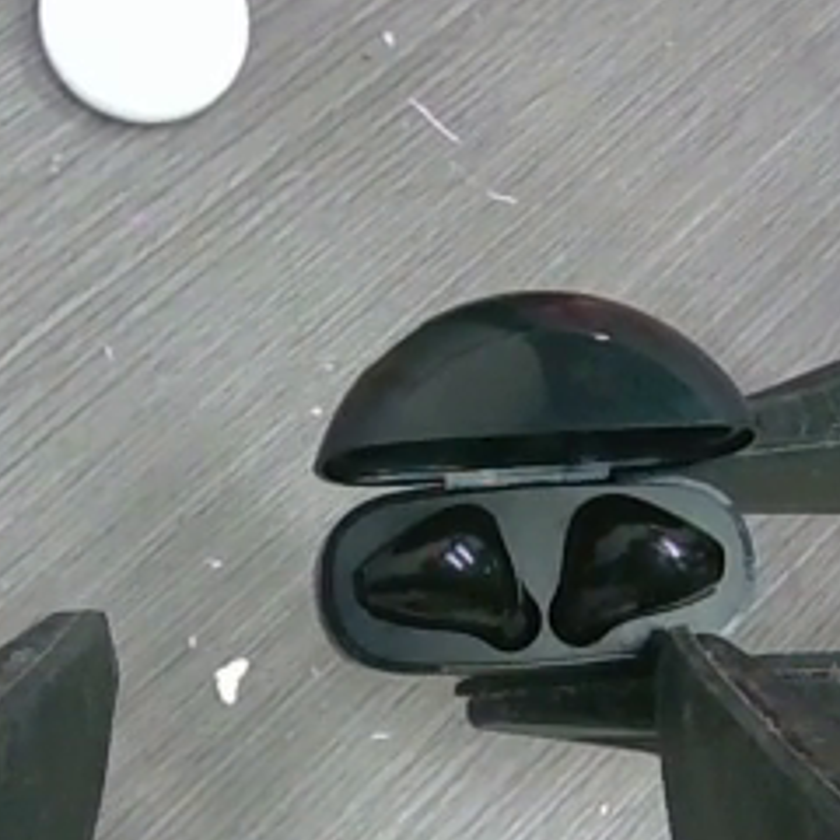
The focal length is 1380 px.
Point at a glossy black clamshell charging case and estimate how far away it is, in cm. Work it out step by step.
Pixel: (523, 400)
Endpoints: (535, 295), (535, 666)
Span in the image = 666 - 295 = 371 px
Physical span: about 4.0 cm
Depth = focal length * physical span / span in the image = 1380 * 4.0 / 371 = 14.9 cm
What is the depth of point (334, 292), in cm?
34.1
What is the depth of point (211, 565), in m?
0.320
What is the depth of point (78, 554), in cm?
31.3
